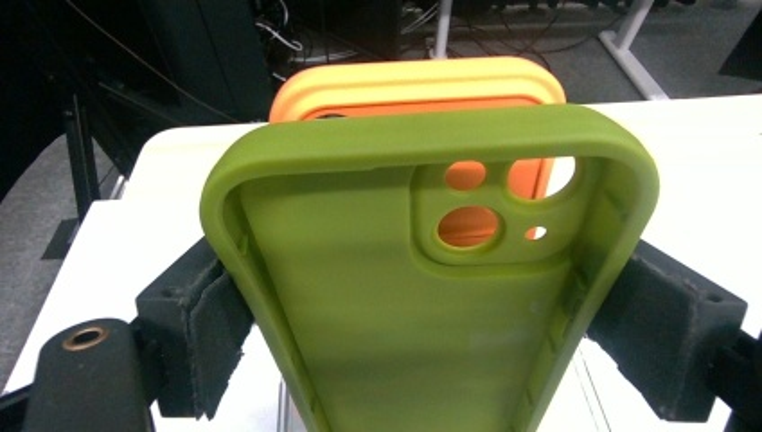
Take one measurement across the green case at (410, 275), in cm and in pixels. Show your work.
Physical size: about 6.7 cm
Edge pixels: (240, 286), (624, 262)
Size in the image = sqrt((624 - 240)^2 + (286 - 262)^2) = 385 px
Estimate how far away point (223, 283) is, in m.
0.070
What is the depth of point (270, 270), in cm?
7.5
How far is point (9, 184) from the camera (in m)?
0.915
